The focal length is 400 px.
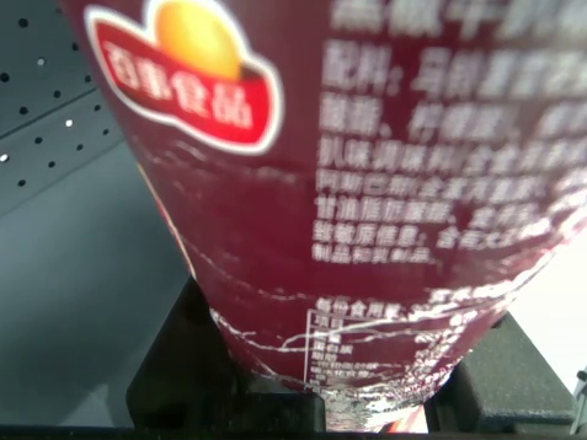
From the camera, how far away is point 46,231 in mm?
314

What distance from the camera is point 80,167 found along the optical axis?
0.34 m

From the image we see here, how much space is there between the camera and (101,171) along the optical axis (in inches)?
13.67

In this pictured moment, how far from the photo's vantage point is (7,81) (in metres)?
0.26

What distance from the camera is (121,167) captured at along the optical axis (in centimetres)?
35.9
